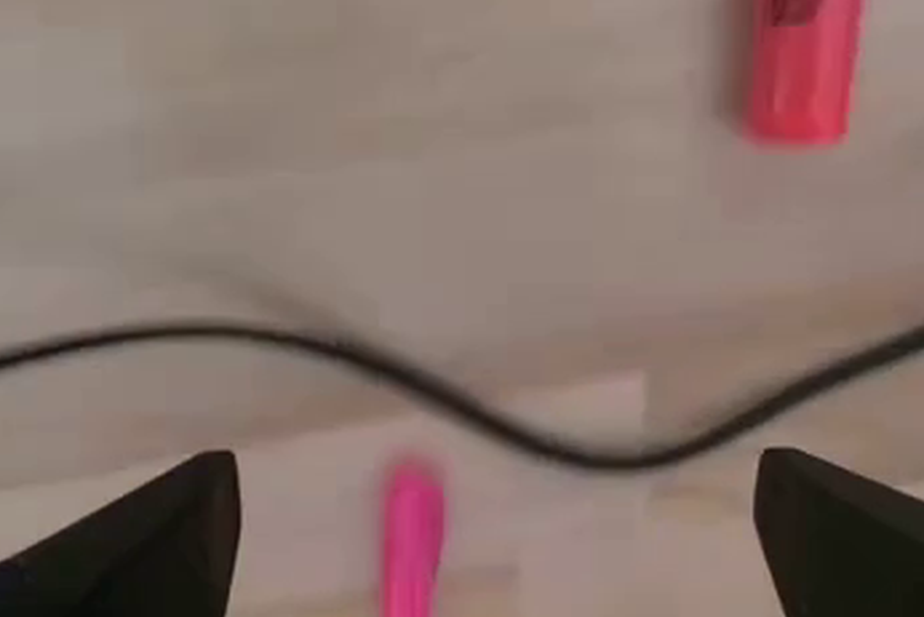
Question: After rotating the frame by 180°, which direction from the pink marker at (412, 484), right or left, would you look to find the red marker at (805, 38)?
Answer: Left.

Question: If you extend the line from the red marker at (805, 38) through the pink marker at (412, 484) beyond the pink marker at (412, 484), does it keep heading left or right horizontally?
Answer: Left.

